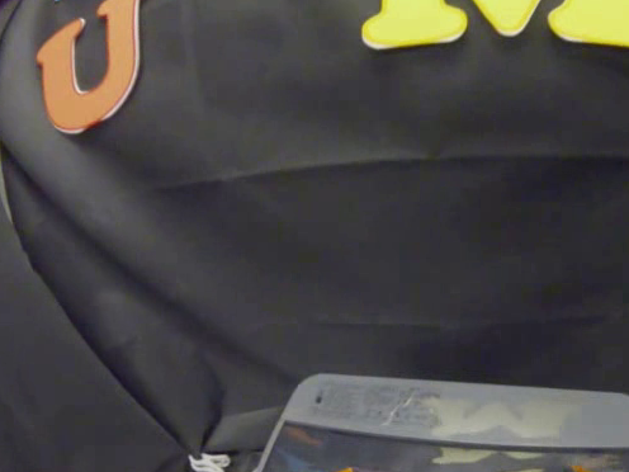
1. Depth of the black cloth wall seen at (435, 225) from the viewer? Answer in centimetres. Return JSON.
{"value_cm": 54.0}
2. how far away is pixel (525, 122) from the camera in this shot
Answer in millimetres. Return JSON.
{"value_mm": 426}
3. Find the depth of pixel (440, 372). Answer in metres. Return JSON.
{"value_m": 0.694}
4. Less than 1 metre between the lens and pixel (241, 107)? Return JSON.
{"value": true}
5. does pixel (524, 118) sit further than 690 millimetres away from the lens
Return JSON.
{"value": false}
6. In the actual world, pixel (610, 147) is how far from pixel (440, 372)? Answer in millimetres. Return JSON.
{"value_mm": 540}
